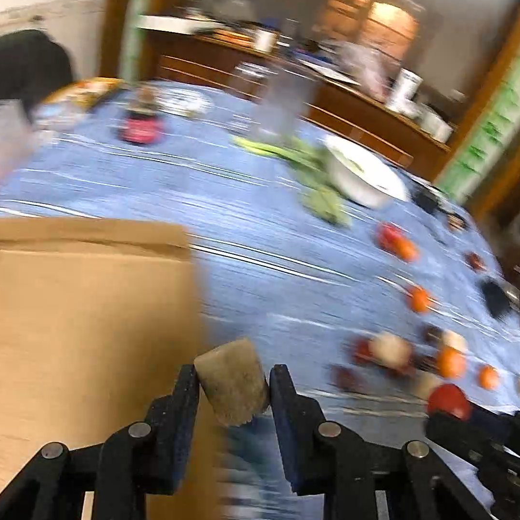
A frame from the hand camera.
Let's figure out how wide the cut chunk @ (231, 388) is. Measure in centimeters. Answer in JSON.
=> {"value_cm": 2.5}
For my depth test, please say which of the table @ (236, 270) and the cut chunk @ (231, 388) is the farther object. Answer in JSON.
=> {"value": "table"}
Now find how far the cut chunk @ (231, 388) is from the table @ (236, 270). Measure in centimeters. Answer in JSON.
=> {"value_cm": 18.0}
